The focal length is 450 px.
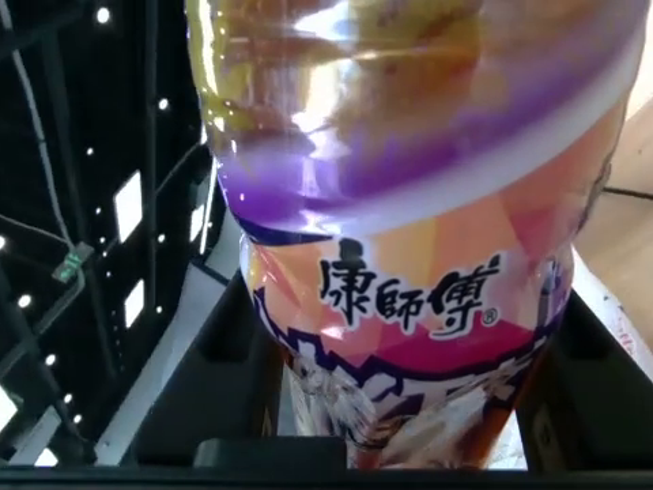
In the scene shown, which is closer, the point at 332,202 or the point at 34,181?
the point at 332,202

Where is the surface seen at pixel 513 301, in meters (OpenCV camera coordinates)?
(0.029, 0.009, 0.068)

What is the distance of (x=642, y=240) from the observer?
35.3 cm

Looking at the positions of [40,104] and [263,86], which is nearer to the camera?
[263,86]

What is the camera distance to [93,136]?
11.575 ft

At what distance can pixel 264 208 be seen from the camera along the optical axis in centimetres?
6.6

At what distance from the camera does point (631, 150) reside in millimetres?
412

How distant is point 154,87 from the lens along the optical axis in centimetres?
374.8

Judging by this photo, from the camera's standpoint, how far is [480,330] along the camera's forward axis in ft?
0.227

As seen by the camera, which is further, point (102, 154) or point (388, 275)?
point (102, 154)

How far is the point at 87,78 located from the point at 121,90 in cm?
26.9

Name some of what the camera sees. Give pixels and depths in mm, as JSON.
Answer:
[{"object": "bottle", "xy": [427, 272], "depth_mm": 63}]

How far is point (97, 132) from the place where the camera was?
11.586ft

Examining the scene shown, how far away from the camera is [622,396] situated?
71 millimetres

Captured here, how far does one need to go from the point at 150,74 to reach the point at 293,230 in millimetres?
4092

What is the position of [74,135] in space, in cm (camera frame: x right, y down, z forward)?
(-183.5, -80.1, 341.5)

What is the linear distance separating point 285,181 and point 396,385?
0.038 metres

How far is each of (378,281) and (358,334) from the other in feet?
0.034
